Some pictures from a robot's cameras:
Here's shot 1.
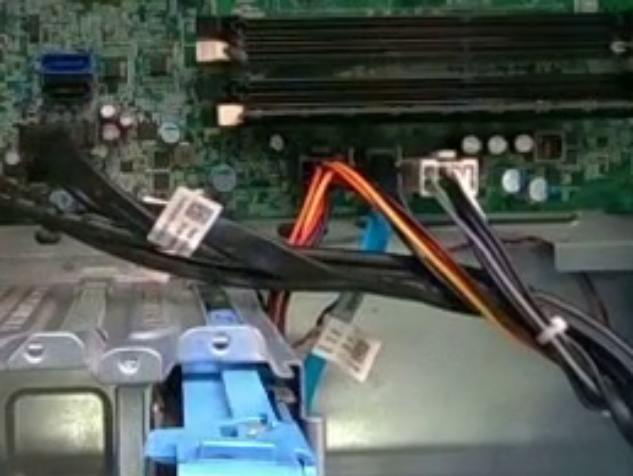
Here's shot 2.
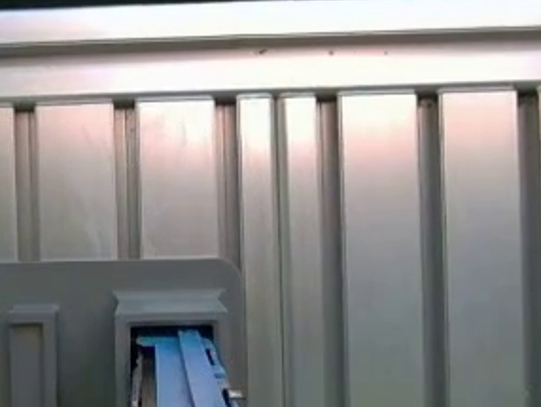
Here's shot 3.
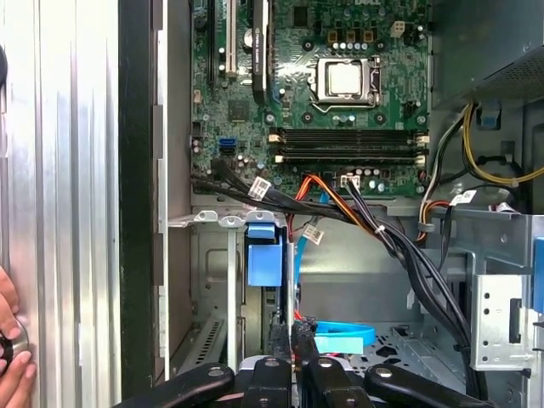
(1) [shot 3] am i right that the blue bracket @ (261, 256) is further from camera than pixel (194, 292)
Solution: no
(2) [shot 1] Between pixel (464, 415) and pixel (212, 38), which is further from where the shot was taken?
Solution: pixel (464, 415)
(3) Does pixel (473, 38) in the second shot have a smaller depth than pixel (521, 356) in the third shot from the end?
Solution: yes
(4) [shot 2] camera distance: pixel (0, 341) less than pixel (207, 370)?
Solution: no
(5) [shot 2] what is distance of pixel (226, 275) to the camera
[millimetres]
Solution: 289 millimeters
